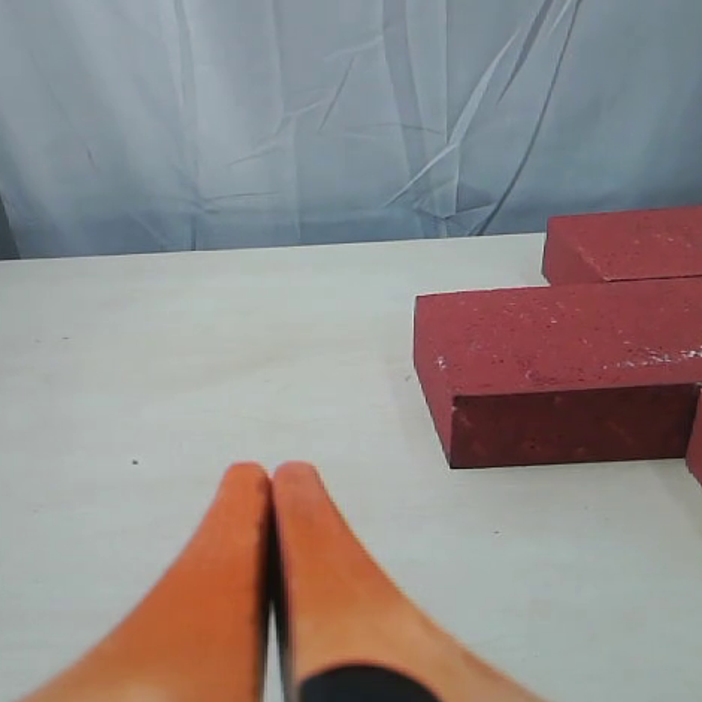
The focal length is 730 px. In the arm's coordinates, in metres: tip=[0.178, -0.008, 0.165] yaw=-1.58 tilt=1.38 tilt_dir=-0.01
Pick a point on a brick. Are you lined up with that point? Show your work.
Brick: pixel (574, 372)
Going straight down, the gripper lands: below the picture
Offset right in the picture ≈ 0.161 m
Offset up in the picture ≈ 0.233 m
Picture right, in the arm's axes = (cos(yaw), sin(yaw)) = (cos(-1.58), sin(-1.58)) = (-0.009, -1.000)
Picture up, in the arm's axes = (-sin(yaw), cos(yaw)) = (1.000, -0.009)
Move = offset right × picture right + offset up × picture up = 0.161 × (-0.009, -1.000) + 0.233 × (1.000, -0.009) = (0.232, -0.163) m
Target = tip + move = (0.178, -0.008) + (0.232, -0.163) = (0.410, -0.171) m
Distance to move = √(0.232² + (-0.163)²) = 0.284 m
Lined up (within 0.02 m)? 0.284 ≥ 0.02, so no
